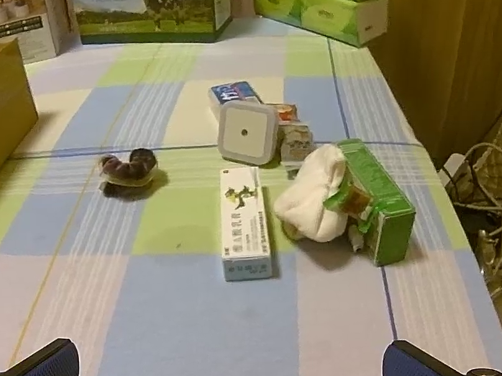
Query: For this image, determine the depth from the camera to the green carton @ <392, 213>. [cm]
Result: 35.5 cm.
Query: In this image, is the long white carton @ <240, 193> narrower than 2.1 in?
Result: Yes.
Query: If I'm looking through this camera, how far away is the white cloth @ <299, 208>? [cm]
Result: 38.3 cm.
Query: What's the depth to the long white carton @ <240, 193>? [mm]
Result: 435 mm.
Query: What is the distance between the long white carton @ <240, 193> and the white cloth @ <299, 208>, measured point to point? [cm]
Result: 7.2 cm.
